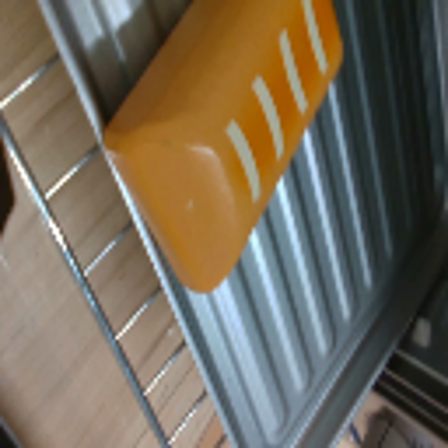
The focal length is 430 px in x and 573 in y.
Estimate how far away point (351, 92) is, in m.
0.21
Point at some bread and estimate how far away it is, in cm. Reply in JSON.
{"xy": [218, 131], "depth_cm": 12.7}
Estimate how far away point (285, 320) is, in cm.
21.1
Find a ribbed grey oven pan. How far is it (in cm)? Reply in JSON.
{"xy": [334, 299], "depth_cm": 23.2}
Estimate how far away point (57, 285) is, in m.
0.24
